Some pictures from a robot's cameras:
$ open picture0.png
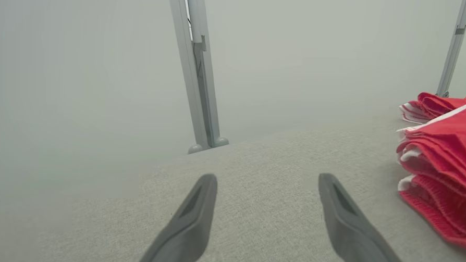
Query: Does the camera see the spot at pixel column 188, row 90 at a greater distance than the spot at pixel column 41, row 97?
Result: yes
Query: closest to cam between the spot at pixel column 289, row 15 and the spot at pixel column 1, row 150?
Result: the spot at pixel column 1, row 150
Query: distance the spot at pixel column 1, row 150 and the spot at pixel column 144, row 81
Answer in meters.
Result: 0.302 m
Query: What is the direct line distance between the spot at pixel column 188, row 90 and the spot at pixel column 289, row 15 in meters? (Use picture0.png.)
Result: 0.325 m
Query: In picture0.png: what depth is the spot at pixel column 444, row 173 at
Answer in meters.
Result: 0.178 m
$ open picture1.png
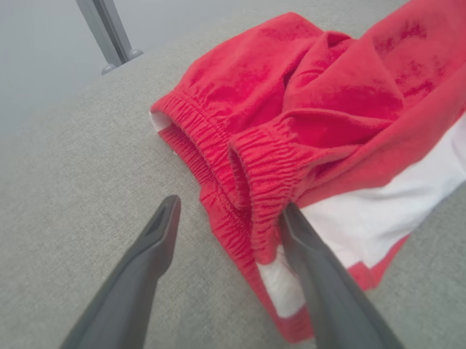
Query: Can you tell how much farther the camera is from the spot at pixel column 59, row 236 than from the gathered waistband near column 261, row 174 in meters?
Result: 0.046 m
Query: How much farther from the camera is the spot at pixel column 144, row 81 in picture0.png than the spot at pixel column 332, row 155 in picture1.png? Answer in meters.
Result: 0.500 m
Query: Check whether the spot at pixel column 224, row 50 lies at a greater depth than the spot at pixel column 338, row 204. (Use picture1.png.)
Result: yes
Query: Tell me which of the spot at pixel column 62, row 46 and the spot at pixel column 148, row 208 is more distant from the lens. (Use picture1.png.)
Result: the spot at pixel column 62, row 46
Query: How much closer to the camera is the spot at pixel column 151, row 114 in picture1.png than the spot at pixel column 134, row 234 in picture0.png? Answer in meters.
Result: 0.060 m
